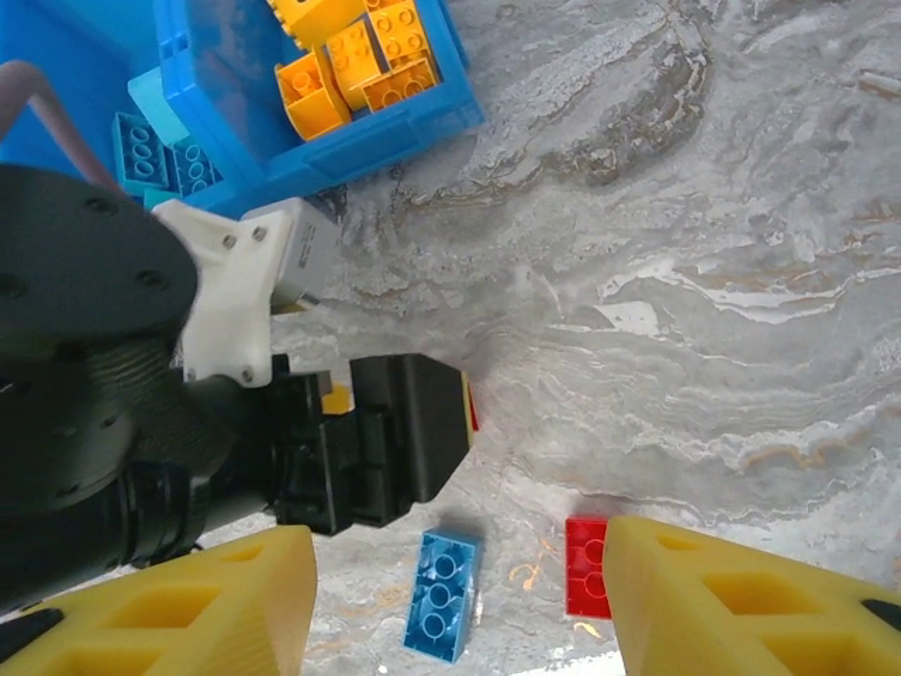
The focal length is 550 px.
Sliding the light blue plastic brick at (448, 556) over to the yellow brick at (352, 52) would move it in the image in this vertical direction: up.
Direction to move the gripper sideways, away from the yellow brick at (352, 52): right.
